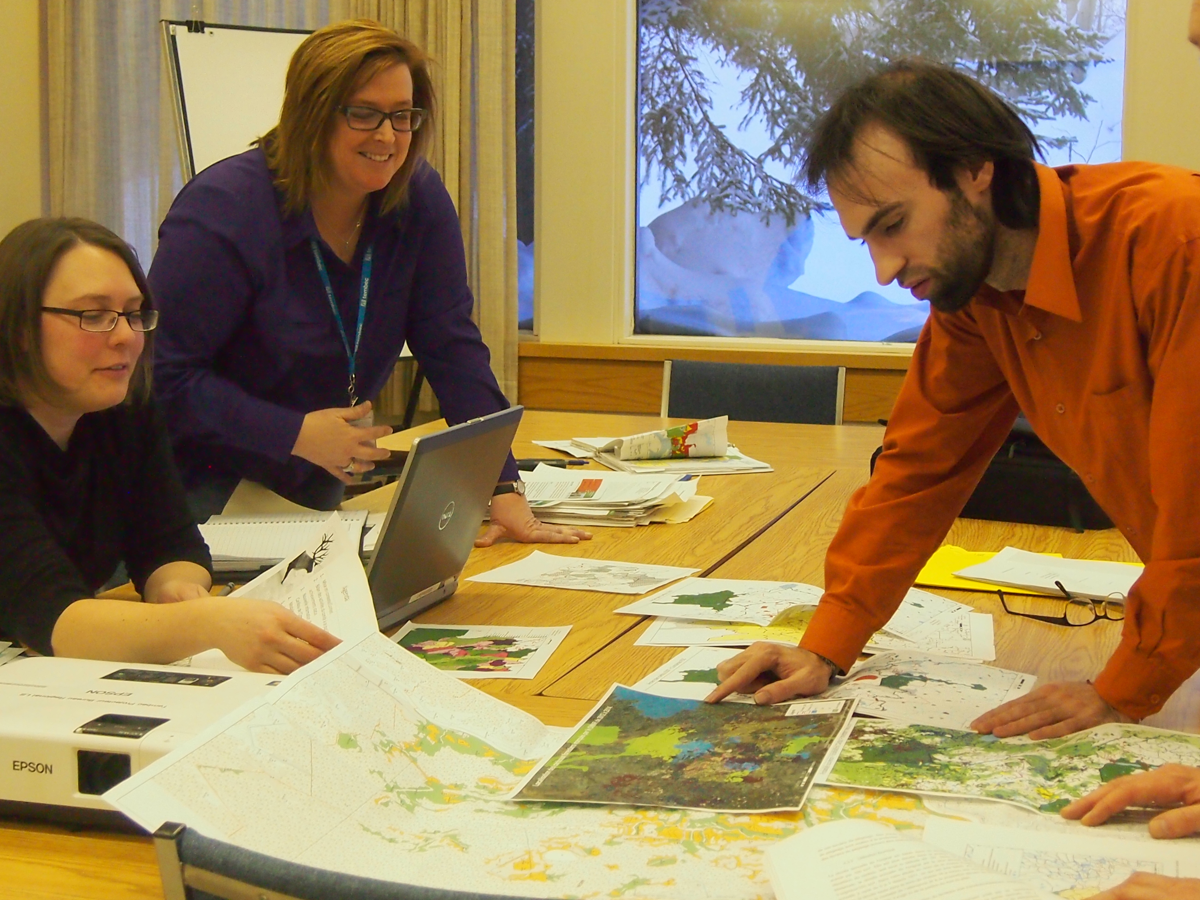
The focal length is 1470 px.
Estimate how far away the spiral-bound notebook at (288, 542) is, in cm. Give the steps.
Endpoints: (203, 539), (378, 532)
Real span ≈ 26.9 cm
Span in the image = sqrt((378 - 203)^2 + (539 - 532)^2) = 175 px
Depth = focal length * real span / span in the image = 1470 * 26.9 / 175 = 226.0 cm
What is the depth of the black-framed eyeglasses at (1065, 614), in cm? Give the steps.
Endpoints: (1001, 607), (1122, 607)
Real span ≈ 16.4 cm
Span in the image = 1122 - 1001 = 121 px
Depth = focal length * real span / span in the image = 1470 * 16.4 / 121 = 199.2 cm
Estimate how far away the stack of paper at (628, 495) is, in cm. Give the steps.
Endpoints: (523, 484), (710, 501)
Real span ≈ 34.2 cm
Span in the image = sqrt((710 - 523)^2 + (501 - 484)^2) = 188 px
Depth = focal length * real span / span in the image = 1470 * 34.2 / 188 = 267.4 cm
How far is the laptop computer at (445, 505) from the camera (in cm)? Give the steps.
Endpoints: (471, 419), (390, 628)
Real span ≈ 28.6 cm
Span in the image = sqrt((471 - 390)^2 + (628 - 419)^2) = 224 px
Depth = focal length * real span / span in the image = 1470 * 28.6 / 224 = 187.7 cm
